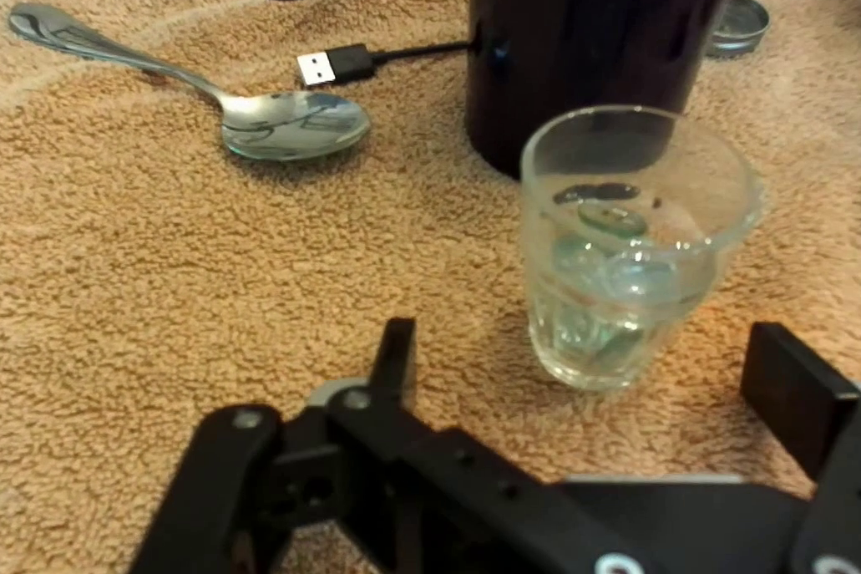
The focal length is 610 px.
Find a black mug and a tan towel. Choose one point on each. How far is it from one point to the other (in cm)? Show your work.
Black mug: at (589, 38), depth ≈ 17.5 cm
Tan towel: at (166, 280), depth ≈ 18.7 cm
Difference across the image ≈ 14.4 cm
Depth difference = 18.7 - 17.5 = 1.2 cm
Straight-line distance = √(difference across the image² + depth difference²) = √(14.4² + 1.2²) = 14.4 cm
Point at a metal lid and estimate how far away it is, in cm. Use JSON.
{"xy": [745, 17], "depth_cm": 28.9}
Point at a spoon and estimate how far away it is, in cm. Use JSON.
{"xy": [292, 125], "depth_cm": 21.0}
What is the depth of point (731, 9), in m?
0.29
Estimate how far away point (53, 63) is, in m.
0.26
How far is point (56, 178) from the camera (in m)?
0.21
